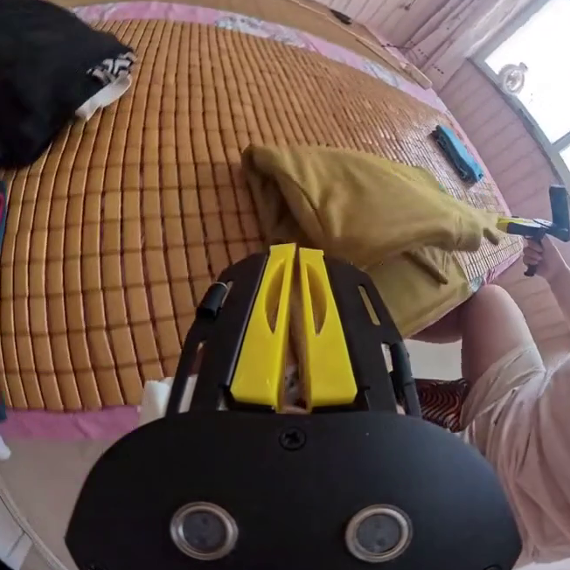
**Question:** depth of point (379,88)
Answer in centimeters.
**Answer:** About 64.5 centimeters

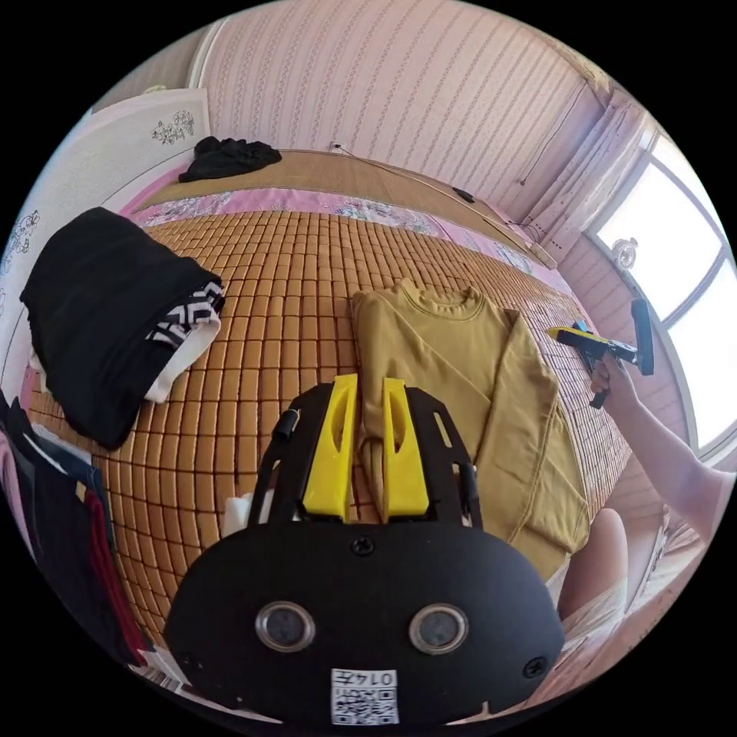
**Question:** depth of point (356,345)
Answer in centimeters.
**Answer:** About 28.0 centimeters

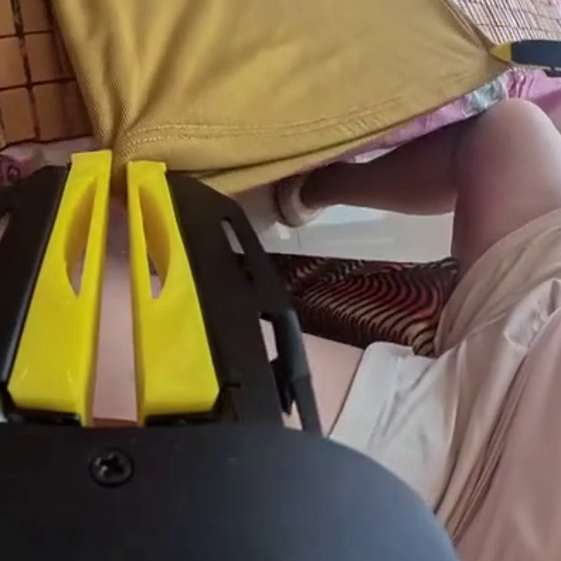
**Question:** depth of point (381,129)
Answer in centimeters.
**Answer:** About 37.4 centimeters

